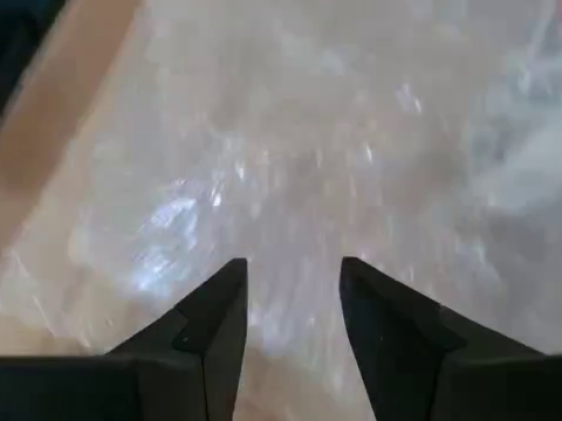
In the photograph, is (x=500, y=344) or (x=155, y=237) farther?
(x=155, y=237)

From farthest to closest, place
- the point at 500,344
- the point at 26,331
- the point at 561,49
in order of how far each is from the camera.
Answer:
the point at 561,49
the point at 26,331
the point at 500,344

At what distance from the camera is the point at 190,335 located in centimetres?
6.2

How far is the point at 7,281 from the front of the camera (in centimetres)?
18.5

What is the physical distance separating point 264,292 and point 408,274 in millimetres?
70

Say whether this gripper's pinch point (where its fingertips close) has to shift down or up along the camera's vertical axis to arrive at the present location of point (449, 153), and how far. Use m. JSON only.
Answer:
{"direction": "up", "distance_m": 0.050}

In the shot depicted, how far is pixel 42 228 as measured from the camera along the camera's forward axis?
19.6 cm

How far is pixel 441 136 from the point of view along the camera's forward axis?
0.719 feet

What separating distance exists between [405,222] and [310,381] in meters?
0.091

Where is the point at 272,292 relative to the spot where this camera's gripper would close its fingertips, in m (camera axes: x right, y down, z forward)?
(-0.009, 0.020, 0.073)

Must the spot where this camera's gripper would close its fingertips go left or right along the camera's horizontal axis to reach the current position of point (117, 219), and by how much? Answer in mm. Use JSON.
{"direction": "left", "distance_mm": 91}

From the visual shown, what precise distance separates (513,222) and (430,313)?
154 mm

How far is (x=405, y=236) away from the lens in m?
0.195

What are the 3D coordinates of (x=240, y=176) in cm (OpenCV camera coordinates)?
(-2.2, -1.9, 20.8)

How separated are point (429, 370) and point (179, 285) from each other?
0.141m

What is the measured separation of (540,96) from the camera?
0.229 metres

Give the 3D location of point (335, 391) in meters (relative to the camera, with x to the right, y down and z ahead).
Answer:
(0.024, 0.079, 0.167)

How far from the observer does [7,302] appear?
7.10 inches

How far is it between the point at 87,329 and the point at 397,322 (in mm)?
157

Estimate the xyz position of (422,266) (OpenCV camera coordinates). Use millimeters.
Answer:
(68, 27, 189)

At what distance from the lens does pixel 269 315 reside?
178 millimetres

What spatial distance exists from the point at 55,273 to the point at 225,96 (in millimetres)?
136

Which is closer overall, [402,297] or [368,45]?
[402,297]

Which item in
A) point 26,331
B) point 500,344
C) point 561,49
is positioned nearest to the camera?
point 500,344

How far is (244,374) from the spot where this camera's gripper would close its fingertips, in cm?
8.3

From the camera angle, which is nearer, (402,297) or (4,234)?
(402,297)

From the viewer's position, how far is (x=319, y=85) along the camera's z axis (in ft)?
0.773
